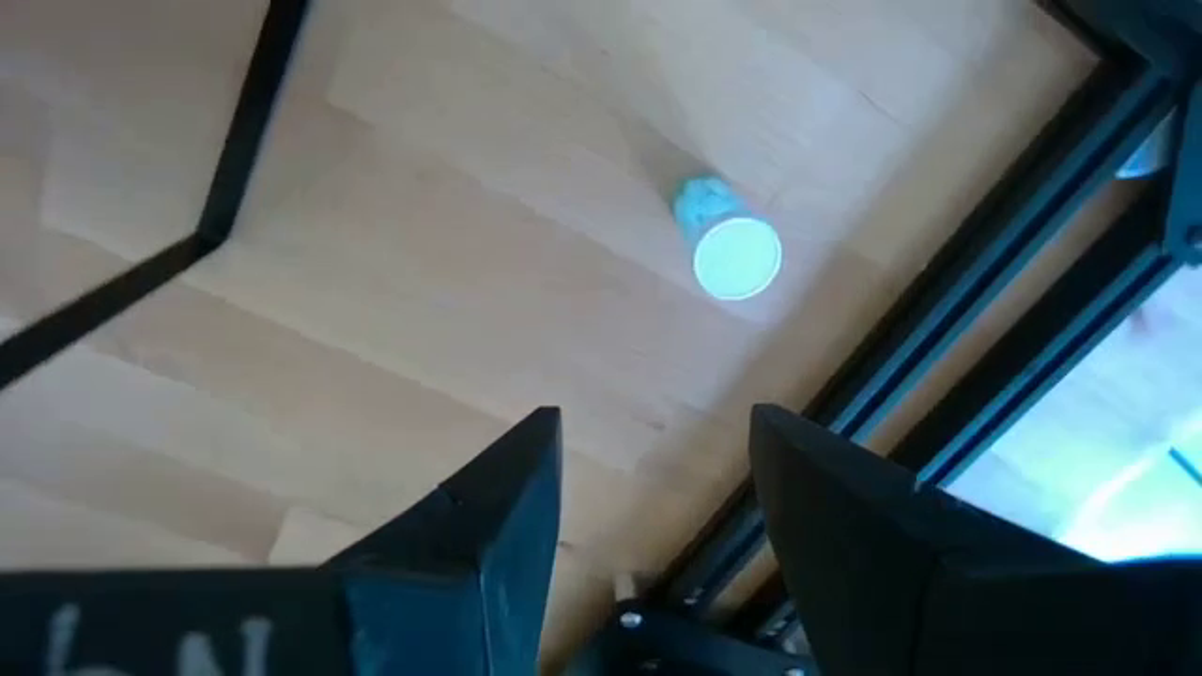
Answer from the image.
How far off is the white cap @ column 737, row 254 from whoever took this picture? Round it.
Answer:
I'd say 17 cm.
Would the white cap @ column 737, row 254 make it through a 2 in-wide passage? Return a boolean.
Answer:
True
